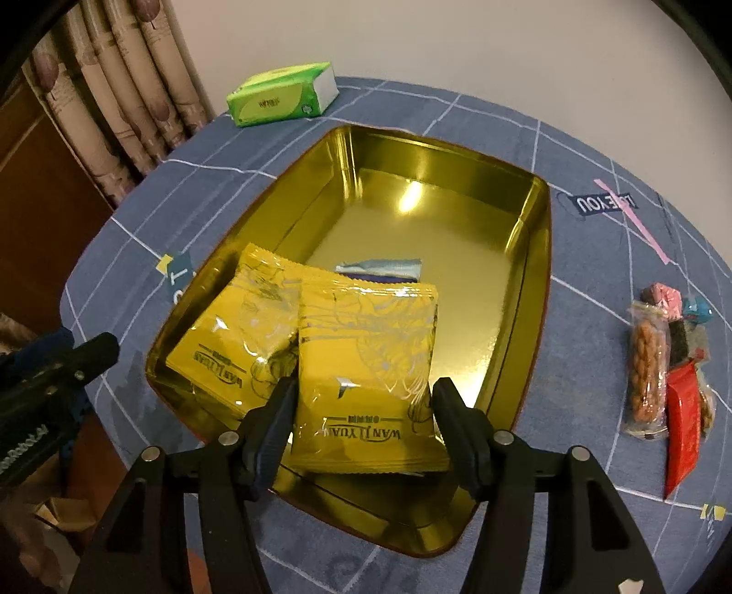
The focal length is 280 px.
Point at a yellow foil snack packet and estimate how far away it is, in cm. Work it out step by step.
Pixel: (367, 337)
Edges: (299, 373), (427, 377)
Apparent size = √((427 - 299)² + (377 - 373)²) = 128 px
True size ≈ 5.3 cm
Distance from the camera = focal length · true size / apparent size = 280 · 5.3 / 128 = 11.6 cm
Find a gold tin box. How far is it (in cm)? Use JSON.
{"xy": [369, 193], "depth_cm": 22.3}
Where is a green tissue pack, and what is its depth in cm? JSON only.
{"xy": [293, 91], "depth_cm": 26.8}
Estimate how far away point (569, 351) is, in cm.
15.2
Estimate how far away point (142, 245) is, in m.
0.234
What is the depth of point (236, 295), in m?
0.142
